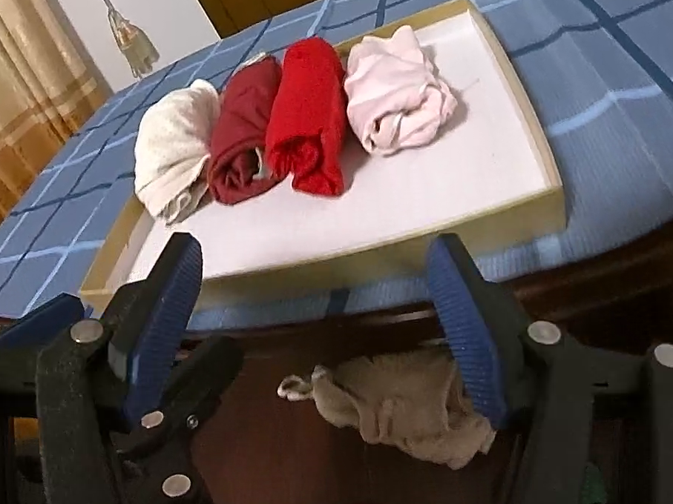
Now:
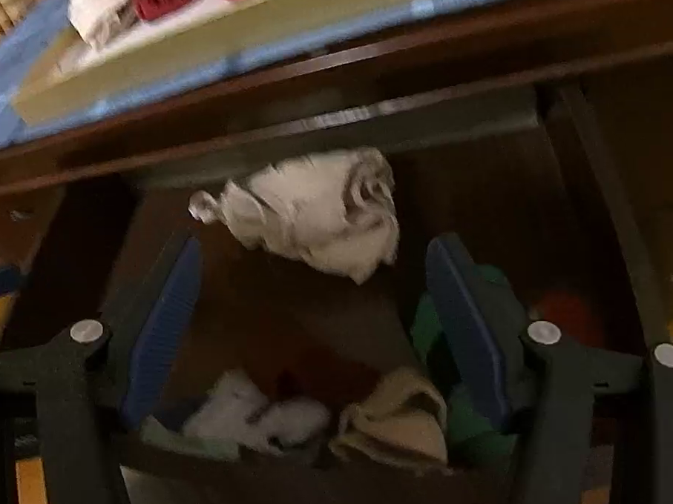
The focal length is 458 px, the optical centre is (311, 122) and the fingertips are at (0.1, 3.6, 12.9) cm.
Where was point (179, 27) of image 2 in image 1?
[271, 242]
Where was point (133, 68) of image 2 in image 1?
[223, 285]
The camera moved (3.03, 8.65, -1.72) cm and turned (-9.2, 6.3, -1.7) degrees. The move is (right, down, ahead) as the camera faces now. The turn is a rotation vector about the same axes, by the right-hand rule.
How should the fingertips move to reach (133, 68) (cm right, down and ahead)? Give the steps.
Match in image 1: (223, 285)
Lens distortion: too large to triangulate
Depth ≈ 26.3 cm
Right of the camera ≈ -10.8 cm
Down from the camera ≈ -3.3 cm
From the fingertips = (right, down, depth) − fingertips = (-10.8, -3.3, 26.3) − (0.1, 3.6, 12.9) = (-10.9, -6.9, 13.4) cm
Between the fingers? no
